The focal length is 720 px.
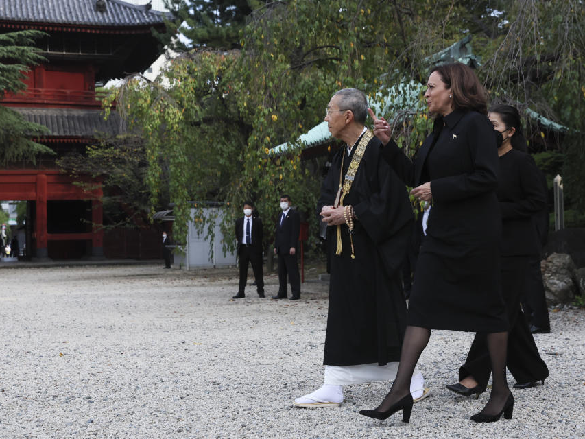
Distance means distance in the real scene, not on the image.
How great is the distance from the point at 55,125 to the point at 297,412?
22517 millimetres

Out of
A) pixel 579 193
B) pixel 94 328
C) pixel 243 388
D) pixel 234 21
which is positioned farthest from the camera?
pixel 234 21

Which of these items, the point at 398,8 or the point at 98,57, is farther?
the point at 98,57

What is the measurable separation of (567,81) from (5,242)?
62624mm

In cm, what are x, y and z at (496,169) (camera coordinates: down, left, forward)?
(-23, -96, 336)

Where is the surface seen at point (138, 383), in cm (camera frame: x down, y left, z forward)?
(108, 101, 472)

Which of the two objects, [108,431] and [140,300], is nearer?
[108,431]

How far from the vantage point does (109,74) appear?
29156 mm

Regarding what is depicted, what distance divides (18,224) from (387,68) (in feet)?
136

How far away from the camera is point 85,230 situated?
28.2m

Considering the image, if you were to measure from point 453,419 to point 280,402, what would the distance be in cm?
101

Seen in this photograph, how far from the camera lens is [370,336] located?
3.77m

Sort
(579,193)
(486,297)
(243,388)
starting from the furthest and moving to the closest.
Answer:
(579,193)
(243,388)
(486,297)

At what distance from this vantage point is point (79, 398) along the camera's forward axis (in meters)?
4.31

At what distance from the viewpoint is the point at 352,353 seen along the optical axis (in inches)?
148

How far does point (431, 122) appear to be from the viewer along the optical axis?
7065mm

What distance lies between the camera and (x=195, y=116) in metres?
14.7

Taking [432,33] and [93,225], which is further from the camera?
[93,225]

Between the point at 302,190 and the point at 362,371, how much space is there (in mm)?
10433

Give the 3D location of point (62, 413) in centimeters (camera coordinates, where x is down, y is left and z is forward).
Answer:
(107, 127, 395)

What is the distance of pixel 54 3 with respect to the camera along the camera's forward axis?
25760 mm

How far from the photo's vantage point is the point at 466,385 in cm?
404

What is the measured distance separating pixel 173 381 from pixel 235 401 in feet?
2.63
